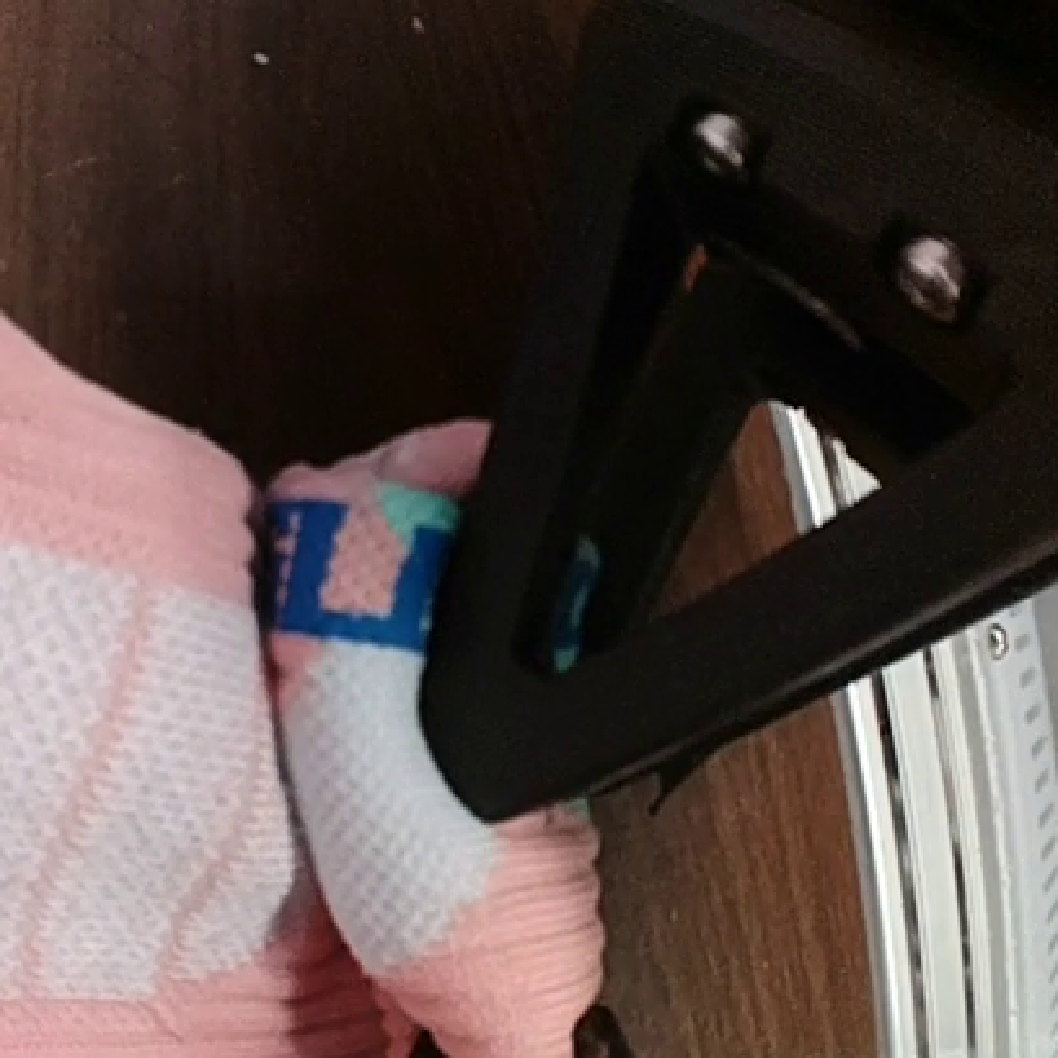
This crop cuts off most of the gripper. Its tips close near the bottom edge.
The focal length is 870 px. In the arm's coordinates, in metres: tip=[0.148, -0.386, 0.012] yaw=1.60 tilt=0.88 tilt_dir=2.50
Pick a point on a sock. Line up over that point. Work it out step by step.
Sock: pixel (1, 935)
Spot straight below the gripper: (461, 1027)
Gap right in the picture ≈ -0.058 m
Gap up in the picture ≈ 0.017 m
Picture right, in the arm's axes = (cos(yaw), sin(yaw)) = (cos(1.60), sin(1.60)) = (-0.029, 1.000)
Picture up, in the arm's axes = (-sin(yaw), cos(yaw)) = (-1.000, -0.029)
Move = gap right × picture right + gap up × picture up = -0.058 × (-0.029, 1.000) + 0.017 × (-1.000, -0.029) = (-0.015, -0.058) m
New position = tip + move = (0.148, -0.386) + (-0.015, -0.058) = (0.133, -0.444) m
Distance to move = √((-0.015)² + (-0.058)²) = 0.060 m
Lined up already (within 0.02 m)? 0.060 ≥ 0.02, so no
